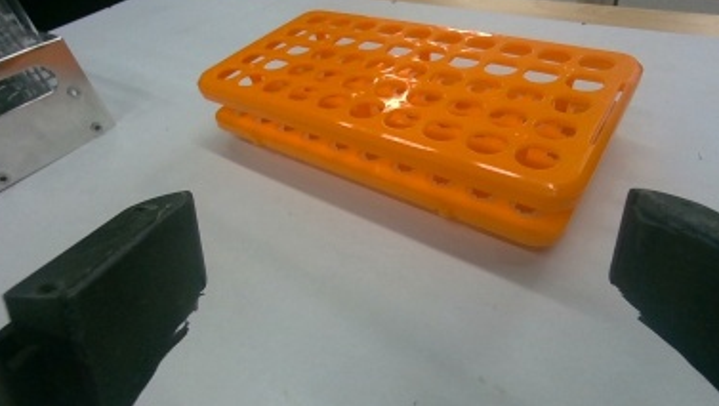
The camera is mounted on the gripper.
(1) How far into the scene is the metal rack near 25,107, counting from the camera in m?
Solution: 0.296 metres
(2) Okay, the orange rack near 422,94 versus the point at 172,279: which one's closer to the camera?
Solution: the point at 172,279
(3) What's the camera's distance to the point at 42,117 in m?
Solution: 0.306 metres
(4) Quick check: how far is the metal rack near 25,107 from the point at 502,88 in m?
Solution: 0.317 metres
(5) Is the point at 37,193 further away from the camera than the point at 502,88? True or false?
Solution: true
